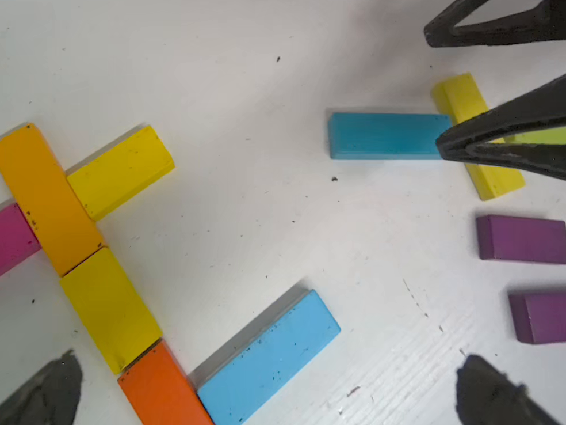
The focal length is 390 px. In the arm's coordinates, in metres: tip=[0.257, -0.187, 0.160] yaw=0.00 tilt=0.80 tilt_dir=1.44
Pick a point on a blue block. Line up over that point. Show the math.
Blue block: pixel (252, 376)
Spot straight below the gripper: (236, 328)
Offset right in the image ≈ 0.009 m
Offset up in the image ≈ -0.023 m
Image right, in the arm's axes = (cos(yaw), sin(yaw)) = (cos(0.00), sin(0.00)) = (1.000, 0.000)
Image up, in the arm's axes = (-sin(yaw), cos(yaw)) = (0.000, 1.000)
Move = offset right × image right + offset up × image up = 0.009 × (1.000, 0.000) + (-0.023) × (0.000, 1.000) = (0.009, -0.023) m
Goal = tip + move = (0.257, -0.187) + (0.009, -0.023) = (0.266, -0.210) m
Distance to move = √(0.009² + (-0.023)²) = 0.025 m
Lined up to begin with (within 0.02 m)? 0.025 ≥ 0.02, so no
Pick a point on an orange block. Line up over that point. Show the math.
Orange block: pixel (156, 386)
Spot straight below the gripper: (236, 328)
Offset right in the image ≈ -0.045 m
Offset up in the image ≈ -0.026 m
Image right, in the arm's axes = (cos(yaw), sin(yaw)) = (cos(0.00), sin(0.00)) = (1.000, 0.000)
Image up, in the arm's axes = (-sin(yaw), cos(yaw)) = (0.000, 1.000)
Move = offset right × image right + offset up × image up = -0.045 × (1.000, 0.000) + (-0.026) × (0.000, 1.000) = (-0.045, -0.026) m
Goal = tip + move = (0.257, -0.187) + (-0.045, -0.026) = (0.212, -0.213) m
Distance to move = √((-0.045)² + (-0.026)²) = 0.052 m
Lined up to begin with (within 0.02 m)? 0.052 ≥ 0.02, so no
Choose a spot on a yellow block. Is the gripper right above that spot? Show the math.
Yellow block: pixel (118, 319)
Spot straight below the gripper: (236, 328)
Offset right in the image ≈ -0.069 m
Offset up in the image ≈ 0.007 m
Image right, in the arm's axes = (cos(yaw), sin(yaw)) = (cos(0.00), sin(0.00)) = (1.000, 0.000)
Image up, in the arm's axes = (-sin(yaw), cos(yaw)) = (0.000, 1.000)
Move = offset right × image right + offset up × image up = -0.069 × (1.000, 0.000) + 0.007 × (0.000, 1.000) = (-0.069, 0.007) m
Goal = tip + move = (0.257, -0.187) + (-0.069, 0.007) = (0.188, -0.180) m
Distance to move = √((-0.069)² + 0.007²) = 0.069 m
Lined up (within 0.02 m)? 0.069 ≥ 0.02, so no
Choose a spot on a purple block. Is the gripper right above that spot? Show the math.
Purple block: pixel (555, 317)
Spot straight below the gripper: (236, 328)
Offset right in the image ≈ 0.209 m
Offset up in the image ≈ 0.004 m
Image right, in the arm's axes = (cos(yaw), sin(yaw)) = (cos(0.00), sin(0.00)) = (1.000, 0.000)
Image up, in the arm's axes = (-sin(yaw), cos(yaw)) = (0.000, 1.000)
Move = offset right × image right + offset up × image up = 0.209 × (1.000, 0.000) + 0.004 × (0.000, 1.000) = (0.209, 0.004) m
Goal = tip + move = (0.257, -0.187) + (0.209, 0.004) = (0.466, -0.183) m
Distance to move = √(0.209² + 0.004²) = 0.209 m
Lined up (within 0.02 m)? 0.209 ≥ 0.02, so no
